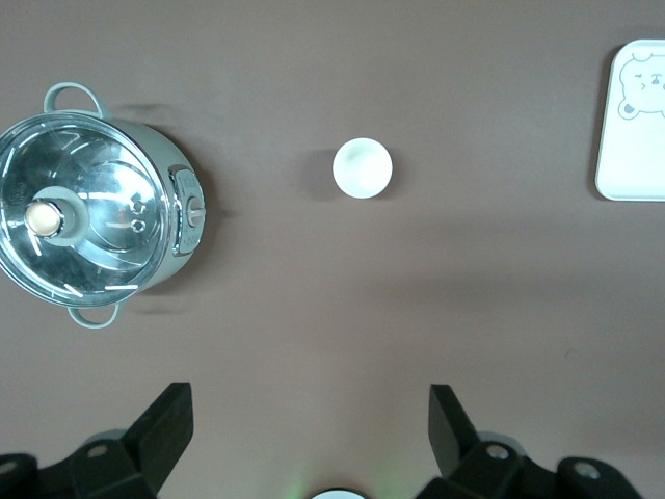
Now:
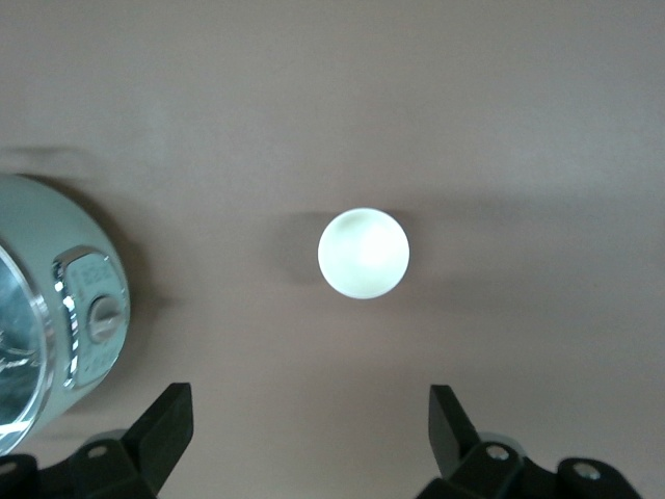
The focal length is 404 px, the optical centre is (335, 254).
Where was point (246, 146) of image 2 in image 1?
[284, 103]
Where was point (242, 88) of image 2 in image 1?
[282, 63]
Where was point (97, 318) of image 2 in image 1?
[191, 209]
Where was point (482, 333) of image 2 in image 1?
[449, 237]
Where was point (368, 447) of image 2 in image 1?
[367, 322]
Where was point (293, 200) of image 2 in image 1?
[316, 140]
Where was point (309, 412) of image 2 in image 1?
[325, 295]
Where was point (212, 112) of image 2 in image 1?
[261, 80]
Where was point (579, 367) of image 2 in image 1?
[519, 264]
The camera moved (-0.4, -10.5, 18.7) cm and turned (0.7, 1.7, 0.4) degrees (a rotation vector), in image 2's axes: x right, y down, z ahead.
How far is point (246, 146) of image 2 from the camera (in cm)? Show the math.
Match in image 1: (284, 103)
Lens distortion: small
Corrected for the turn = (284, 103) rotated by (-0.7, -1.7, -0.4) degrees = (271, 108)
Parallax in y = 108 - 146 = -38 px
Pixels from centre = 108 - 254 = -146 px
Depth = (focal length * move down - pixels from centre * move ahead) / parallax = (404 * (-10.5) - (-146) * 18.7) / (-38) = (-4242 - (-2730.2)) / (-38) = -1511.8 / (-38) = 39.8 cm
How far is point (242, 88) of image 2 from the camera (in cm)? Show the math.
Match in image 1: (282, 63)
Lens distortion: small
Corrected for the turn = (282, 63) rotated by (-0.7, -1.7, -0.4) degrees = (269, 69)
Parallax in x = 269 - 242 = 27 px
Pixels from centre = 269 - 335 = -66 px
Depth = (focal length * move right - pixels from centre * move ahead) / parallax = (404 * (-0.4) - (-66) * 18.7) / 27 = (-161.6 - (-1234.2)) / 27 = 1072.6 / 27 = 39.7 cm
